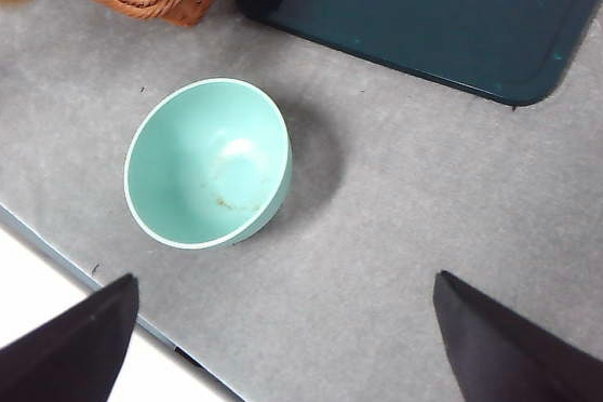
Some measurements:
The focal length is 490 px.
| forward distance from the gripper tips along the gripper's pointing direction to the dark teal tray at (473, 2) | 270 mm. |
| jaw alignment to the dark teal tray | Right 135 mm; up 58 mm. |
